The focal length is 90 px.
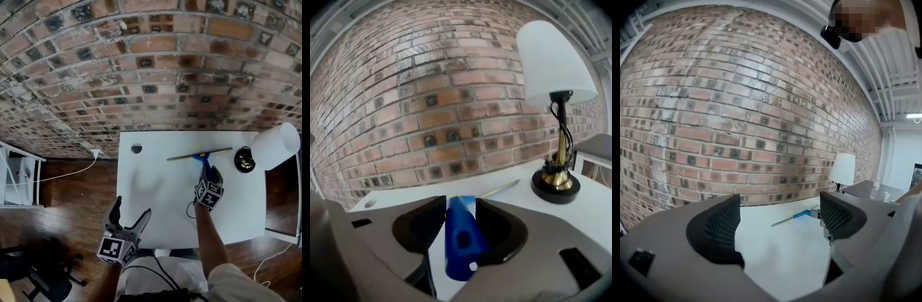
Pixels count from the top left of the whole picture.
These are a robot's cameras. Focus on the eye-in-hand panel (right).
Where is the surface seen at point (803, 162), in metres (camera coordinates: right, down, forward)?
(0.209, 0.075, 0.542)

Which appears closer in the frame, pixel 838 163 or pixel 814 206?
pixel 838 163

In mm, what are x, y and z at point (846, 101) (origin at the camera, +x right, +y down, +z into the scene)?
(787, -534, 670)

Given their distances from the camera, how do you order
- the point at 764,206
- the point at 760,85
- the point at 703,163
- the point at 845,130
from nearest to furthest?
the point at 703,163 → the point at 760,85 → the point at 764,206 → the point at 845,130

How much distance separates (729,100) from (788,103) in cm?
30.9

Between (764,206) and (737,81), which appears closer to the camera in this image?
(737,81)

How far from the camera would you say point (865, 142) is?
944mm

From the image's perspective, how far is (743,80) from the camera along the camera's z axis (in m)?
0.374

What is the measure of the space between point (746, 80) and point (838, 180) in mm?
731

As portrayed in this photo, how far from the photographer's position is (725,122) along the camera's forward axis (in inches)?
14.91

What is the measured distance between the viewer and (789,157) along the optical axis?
19.84 inches

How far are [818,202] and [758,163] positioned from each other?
0.524 metres

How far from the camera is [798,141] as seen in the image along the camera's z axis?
0.513 metres

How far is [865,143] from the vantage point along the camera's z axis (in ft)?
3.146

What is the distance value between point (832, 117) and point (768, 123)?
55.4 centimetres

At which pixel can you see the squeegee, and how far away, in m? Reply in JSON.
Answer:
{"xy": [798, 214], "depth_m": 0.390}

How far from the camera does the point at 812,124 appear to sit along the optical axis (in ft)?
1.754

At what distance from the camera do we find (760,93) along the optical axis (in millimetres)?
410
